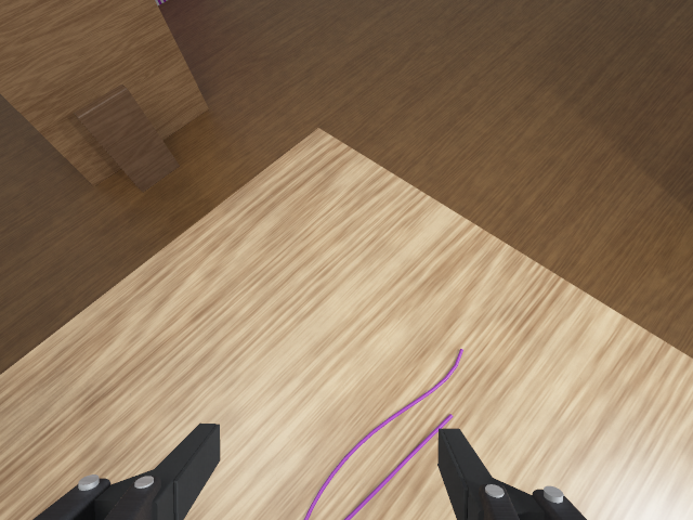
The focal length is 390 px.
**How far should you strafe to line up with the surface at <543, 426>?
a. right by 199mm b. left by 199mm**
a

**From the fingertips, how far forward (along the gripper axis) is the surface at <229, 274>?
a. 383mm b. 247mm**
a

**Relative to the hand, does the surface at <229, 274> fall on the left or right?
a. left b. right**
a

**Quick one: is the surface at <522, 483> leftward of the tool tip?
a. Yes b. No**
b

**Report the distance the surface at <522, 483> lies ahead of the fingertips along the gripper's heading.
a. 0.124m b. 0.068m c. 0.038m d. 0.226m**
d

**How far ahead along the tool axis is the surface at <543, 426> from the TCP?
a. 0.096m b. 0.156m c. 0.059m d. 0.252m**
d

